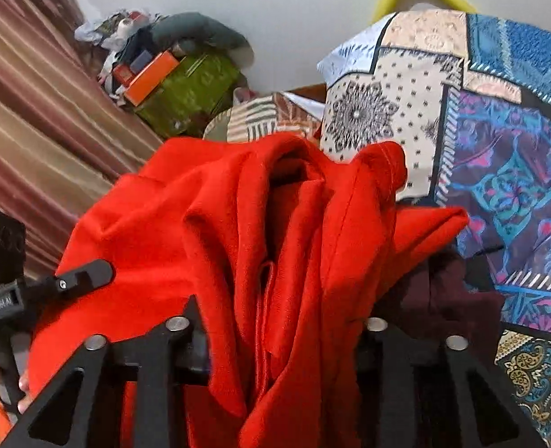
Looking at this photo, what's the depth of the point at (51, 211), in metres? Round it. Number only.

1.04

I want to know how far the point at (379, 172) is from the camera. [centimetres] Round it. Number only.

12

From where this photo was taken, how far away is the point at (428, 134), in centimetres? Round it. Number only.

26

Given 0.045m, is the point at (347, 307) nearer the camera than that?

no

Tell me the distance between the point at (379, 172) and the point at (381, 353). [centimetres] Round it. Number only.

8

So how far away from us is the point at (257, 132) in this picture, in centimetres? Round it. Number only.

74

